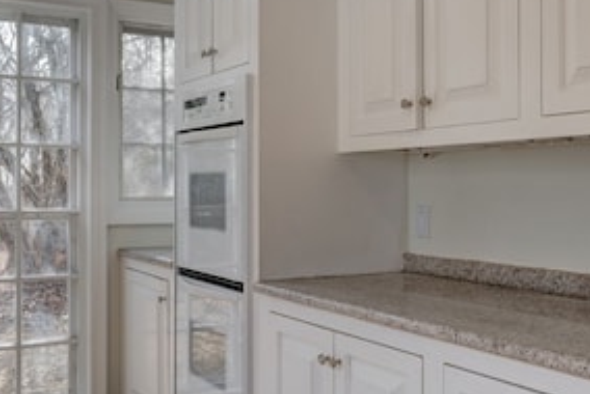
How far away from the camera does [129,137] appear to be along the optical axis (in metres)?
3.54

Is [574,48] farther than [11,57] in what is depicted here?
No

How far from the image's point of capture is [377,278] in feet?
7.99

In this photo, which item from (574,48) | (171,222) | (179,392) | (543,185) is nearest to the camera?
(574,48)

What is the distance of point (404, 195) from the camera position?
2.66m

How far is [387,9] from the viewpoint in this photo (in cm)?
227

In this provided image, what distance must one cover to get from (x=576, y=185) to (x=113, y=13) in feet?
7.66

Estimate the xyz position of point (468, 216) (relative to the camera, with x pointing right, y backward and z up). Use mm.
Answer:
(570, -2428, -64)

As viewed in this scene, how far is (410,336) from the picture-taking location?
1733mm

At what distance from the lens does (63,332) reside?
345 centimetres

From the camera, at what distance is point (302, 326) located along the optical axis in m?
2.12

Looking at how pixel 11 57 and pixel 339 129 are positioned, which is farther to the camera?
pixel 11 57

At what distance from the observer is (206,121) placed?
2.60m

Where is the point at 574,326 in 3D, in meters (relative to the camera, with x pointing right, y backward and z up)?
(0.61, -1.64, -0.29)

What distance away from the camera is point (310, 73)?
2.44 m

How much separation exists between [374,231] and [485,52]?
2.80ft

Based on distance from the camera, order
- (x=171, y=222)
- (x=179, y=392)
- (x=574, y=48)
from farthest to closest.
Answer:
(x=171, y=222), (x=179, y=392), (x=574, y=48)

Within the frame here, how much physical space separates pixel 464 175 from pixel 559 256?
1.46 feet

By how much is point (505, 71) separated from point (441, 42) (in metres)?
0.26

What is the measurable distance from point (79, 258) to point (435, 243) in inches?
70.7

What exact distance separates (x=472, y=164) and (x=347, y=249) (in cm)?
51

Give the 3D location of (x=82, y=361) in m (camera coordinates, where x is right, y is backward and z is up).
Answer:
(-1.06, -3.46, -0.81)

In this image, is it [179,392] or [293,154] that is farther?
[179,392]
